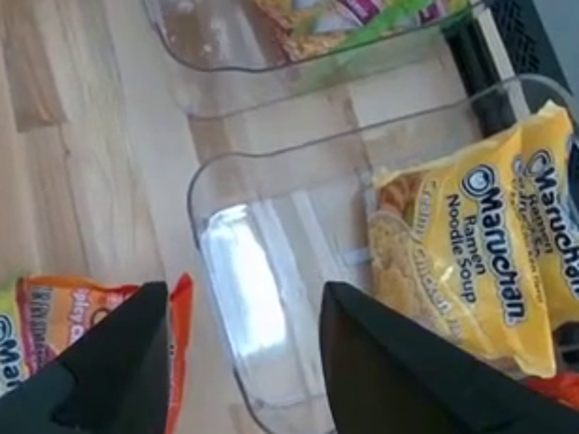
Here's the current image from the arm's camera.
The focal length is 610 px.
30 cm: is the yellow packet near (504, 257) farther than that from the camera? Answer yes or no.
Yes.
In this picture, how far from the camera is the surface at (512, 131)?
41.3 cm.
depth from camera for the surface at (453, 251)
40.4 cm.
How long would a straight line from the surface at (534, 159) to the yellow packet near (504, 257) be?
6.9 cm.
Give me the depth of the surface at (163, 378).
9.2 cm.
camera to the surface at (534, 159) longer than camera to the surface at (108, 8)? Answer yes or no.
No.
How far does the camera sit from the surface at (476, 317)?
39.6 cm.
